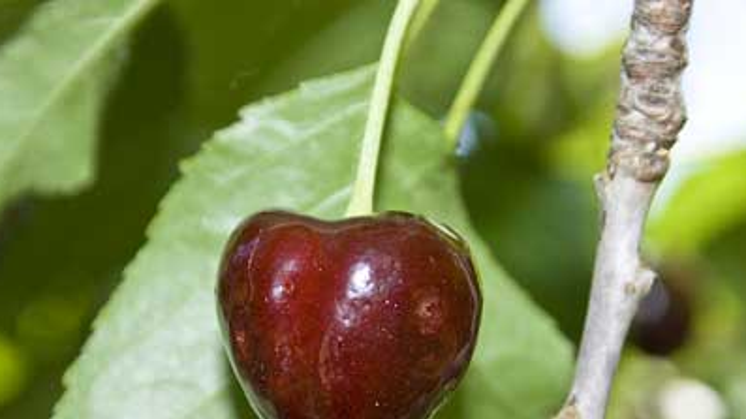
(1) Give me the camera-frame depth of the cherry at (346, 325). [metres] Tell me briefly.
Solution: Somewhere near 0.205 metres.
